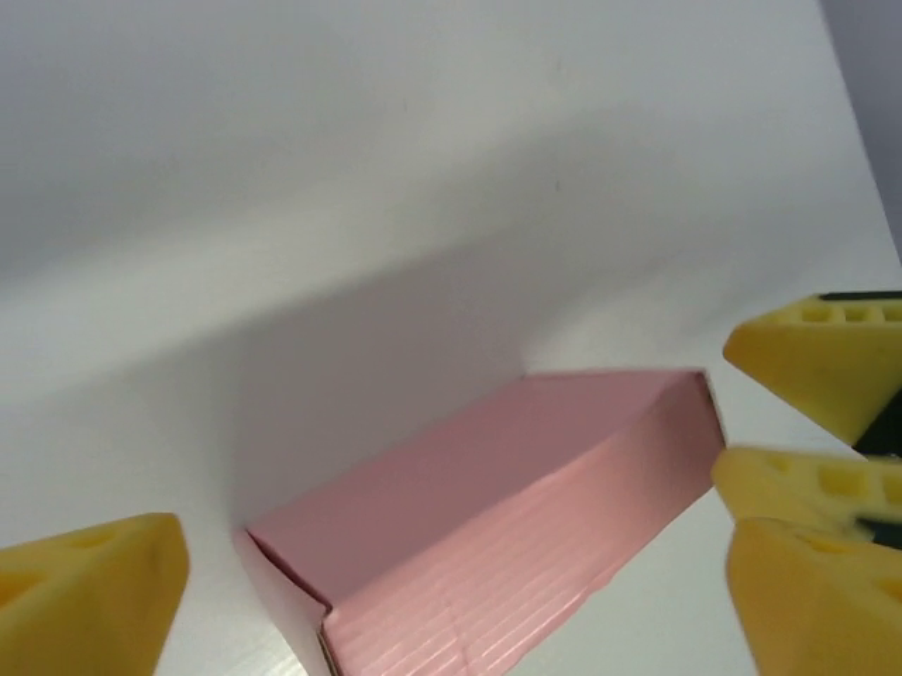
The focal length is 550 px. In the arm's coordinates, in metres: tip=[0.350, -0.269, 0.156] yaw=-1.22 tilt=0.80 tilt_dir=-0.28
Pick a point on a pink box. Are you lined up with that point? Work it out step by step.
Pink box: at (446, 552)
Going straight down, the gripper lands at: (269, 477)
Gap right in the image: about 0.021 m
Gap up in the image: about -0.011 m
Image right, in the arm's axes = (cos(yaw), sin(yaw)) = (cos(-1.22), sin(-1.22)) = (0.344, -0.939)
Image up, in the arm's axes = (-sin(yaw), cos(yaw)) = (0.939, 0.344)
Move = gap right * image right + gap up * image up = 0.021 * (0.344, -0.939) + (-0.011) * (0.939, 0.344) = (-0.003, -0.024) m
New position = tip + move = (0.350, -0.269) + (-0.003, -0.024) = (0.347, -0.293) m
Length of the move = sqrt((-0.003)^2 + (-0.024)^2) = 0.024 m
Lined up (within 0.02 m)? 0.024 >= 0.02, so no
